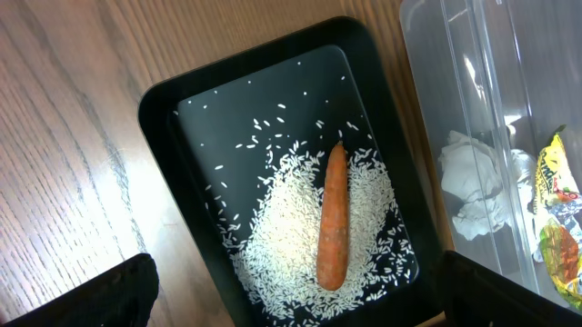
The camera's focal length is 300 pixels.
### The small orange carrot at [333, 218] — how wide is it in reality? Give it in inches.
Approx. 0.9 in

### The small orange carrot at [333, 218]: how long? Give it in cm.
Approx. 13.3 cm

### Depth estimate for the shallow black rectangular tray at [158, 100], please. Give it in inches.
Approx. 9.0 in

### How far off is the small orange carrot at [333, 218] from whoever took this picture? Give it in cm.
Approx. 25.6 cm

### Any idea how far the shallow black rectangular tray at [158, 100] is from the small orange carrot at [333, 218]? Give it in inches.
Approx. 6.8 in

